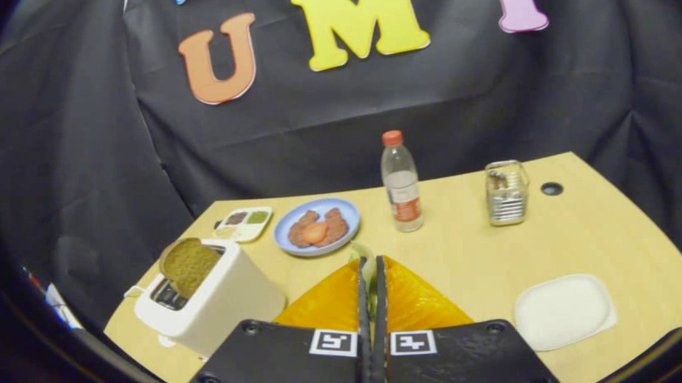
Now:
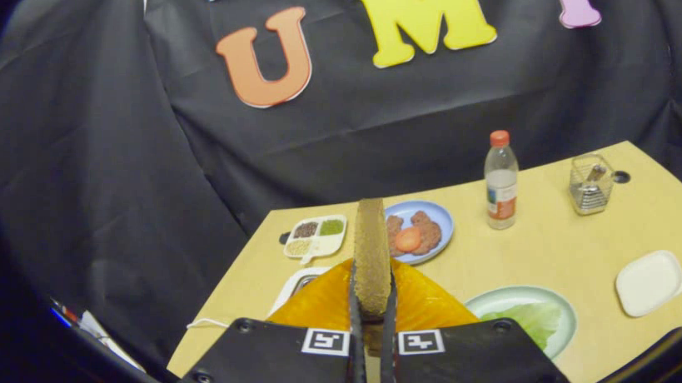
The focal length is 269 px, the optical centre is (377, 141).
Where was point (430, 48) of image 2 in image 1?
[362, 53]
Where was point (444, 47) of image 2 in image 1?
[376, 52]
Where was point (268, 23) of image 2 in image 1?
[222, 27]
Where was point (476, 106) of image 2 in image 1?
[405, 110]
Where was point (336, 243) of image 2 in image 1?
[257, 231]
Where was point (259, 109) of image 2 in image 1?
[210, 105]
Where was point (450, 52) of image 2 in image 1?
[382, 56]
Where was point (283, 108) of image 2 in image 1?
[230, 106]
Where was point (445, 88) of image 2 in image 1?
[374, 92]
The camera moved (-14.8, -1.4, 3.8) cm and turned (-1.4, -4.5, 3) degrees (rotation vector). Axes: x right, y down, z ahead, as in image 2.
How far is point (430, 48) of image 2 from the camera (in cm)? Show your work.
Same point in image 1: (362, 53)
Lens distortion: too large to triangulate
Estimated depth: about 69.2 cm
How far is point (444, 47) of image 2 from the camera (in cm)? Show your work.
Same point in image 1: (376, 52)
Lens distortion: too large to triangulate
Estimated depth: about 68.5 cm
